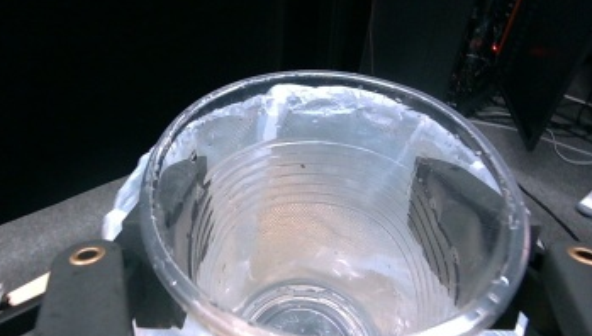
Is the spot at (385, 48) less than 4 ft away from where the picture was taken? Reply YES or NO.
NO
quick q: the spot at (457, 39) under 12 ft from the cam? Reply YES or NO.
YES
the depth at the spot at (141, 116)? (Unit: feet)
Looks like 3.4 ft.
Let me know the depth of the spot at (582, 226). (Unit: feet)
The spot at (582, 226) sits about 4.5 ft away.
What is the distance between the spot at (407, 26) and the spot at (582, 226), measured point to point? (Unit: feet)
About 3.2 ft.
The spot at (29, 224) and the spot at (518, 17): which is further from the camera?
The spot at (518, 17) is further away.
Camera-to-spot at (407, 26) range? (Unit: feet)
The depth is 4.8 ft.
